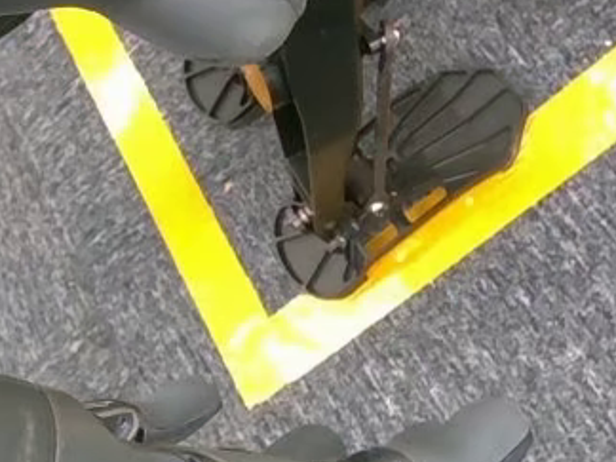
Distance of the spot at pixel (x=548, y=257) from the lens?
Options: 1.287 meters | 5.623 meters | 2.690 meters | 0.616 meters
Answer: 0.616 meters
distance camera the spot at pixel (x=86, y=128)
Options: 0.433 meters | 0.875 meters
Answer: 0.875 meters
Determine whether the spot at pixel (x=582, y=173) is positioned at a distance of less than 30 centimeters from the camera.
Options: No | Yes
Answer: No
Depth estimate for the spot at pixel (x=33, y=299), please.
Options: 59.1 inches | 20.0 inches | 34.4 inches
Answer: 34.4 inches
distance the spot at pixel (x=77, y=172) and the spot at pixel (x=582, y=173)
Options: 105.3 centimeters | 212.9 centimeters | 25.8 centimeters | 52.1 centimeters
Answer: 52.1 centimeters
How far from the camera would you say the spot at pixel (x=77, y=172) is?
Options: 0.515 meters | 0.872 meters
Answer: 0.872 meters
